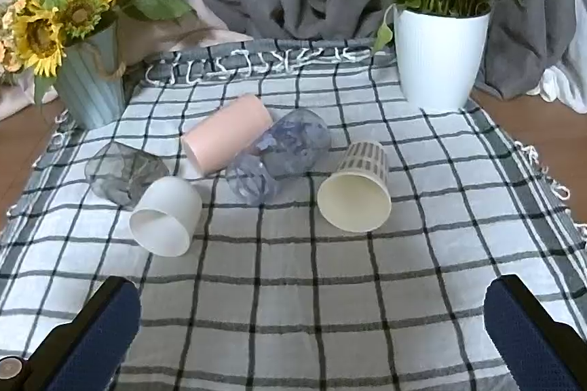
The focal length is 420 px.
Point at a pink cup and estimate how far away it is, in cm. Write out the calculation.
Position in the image: (226, 133)
Edges: (191, 158), (265, 107)
Size in the image = √((265 - 191)² + (158 - 107)²) = 90 px
Actual size ≈ 11.1 cm
Distance = focal length · actual size / size in the image = 420 · 11.1 / 90 = 51.8 cm
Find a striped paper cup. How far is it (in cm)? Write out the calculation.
Position in the image: (357, 196)
Edges: (317, 191), (387, 184)
Size in the image = √((387 - 317)² + (191 - 184)²) = 70 px
Actual size ≈ 7.1 cm
Distance = focal length · actual size / size in the image = 420 · 7.1 / 70 = 42.6 cm
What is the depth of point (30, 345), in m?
0.323
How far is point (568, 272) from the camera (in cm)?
35.7
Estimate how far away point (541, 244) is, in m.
0.390
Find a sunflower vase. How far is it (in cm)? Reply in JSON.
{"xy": [92, 83], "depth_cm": 58.8}
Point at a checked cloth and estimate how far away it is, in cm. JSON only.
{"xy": [306, 303], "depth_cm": 36.6}
